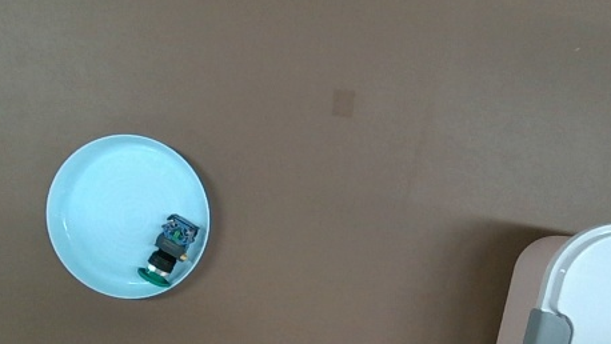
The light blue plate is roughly 18.2 centimetres across.
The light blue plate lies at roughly 59.0 centimetres from the camera.
